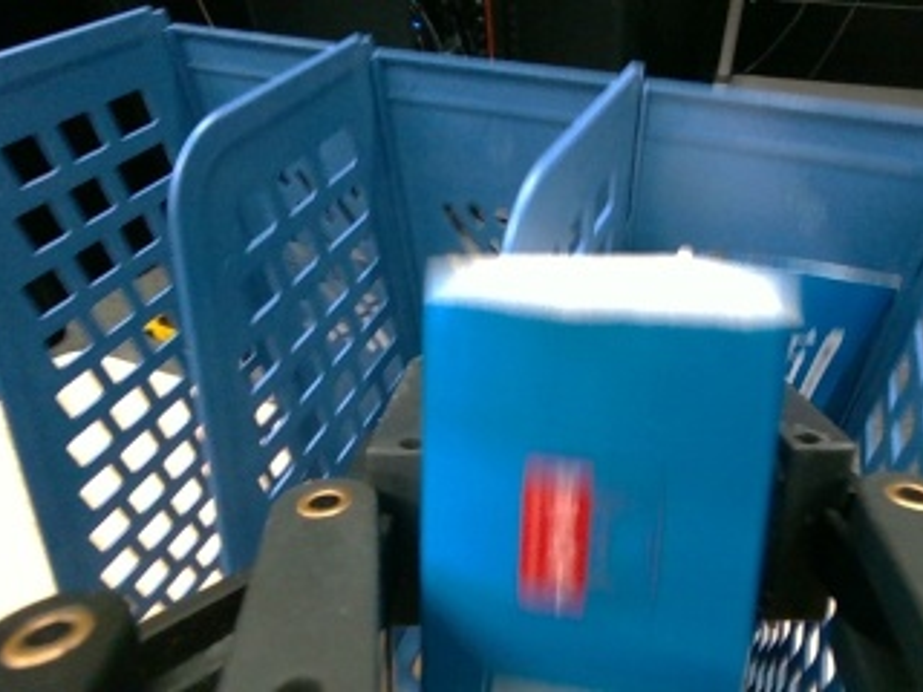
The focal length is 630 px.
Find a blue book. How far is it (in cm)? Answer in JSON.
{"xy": [604, 358], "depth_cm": 6.6}
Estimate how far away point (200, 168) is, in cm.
13.8
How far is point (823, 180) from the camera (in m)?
0.161
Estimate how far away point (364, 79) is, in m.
0.184
